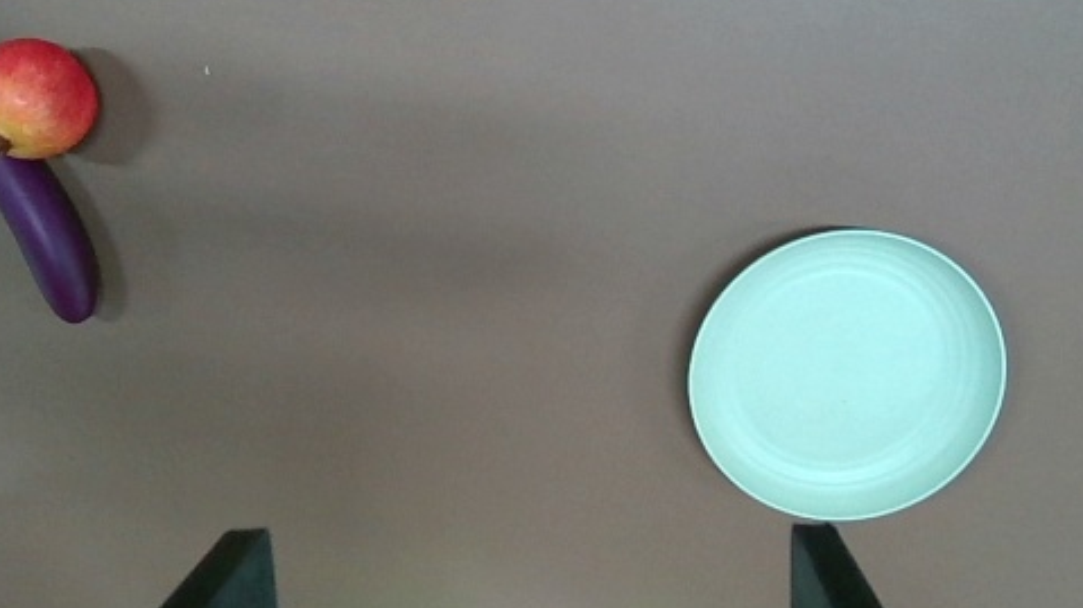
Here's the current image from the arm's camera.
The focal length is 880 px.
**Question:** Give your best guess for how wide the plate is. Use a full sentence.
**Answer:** The plate is approximately 9 inches in width.

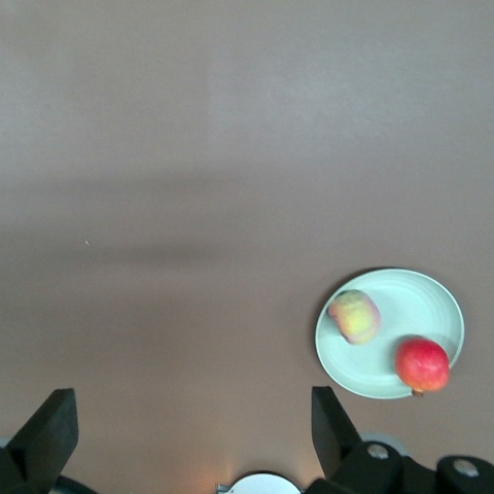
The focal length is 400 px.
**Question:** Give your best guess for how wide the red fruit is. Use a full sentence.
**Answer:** The red fruit is approximately 3 inches in width.

